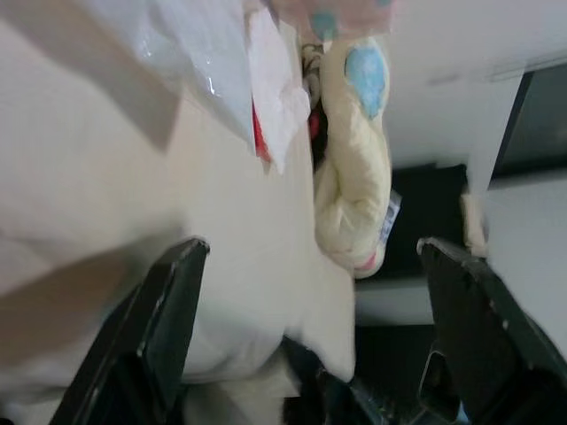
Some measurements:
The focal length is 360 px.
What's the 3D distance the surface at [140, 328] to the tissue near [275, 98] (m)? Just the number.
0.238
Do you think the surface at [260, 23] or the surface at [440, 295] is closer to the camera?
surface at [440, 295]
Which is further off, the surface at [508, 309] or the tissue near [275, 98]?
tissue near [275, 98]
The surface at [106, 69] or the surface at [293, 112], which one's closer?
surface at [106, 69]
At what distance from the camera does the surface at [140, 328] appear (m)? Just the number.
0.071
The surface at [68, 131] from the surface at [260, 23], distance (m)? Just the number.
0.213
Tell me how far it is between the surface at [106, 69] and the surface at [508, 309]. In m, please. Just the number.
0.112
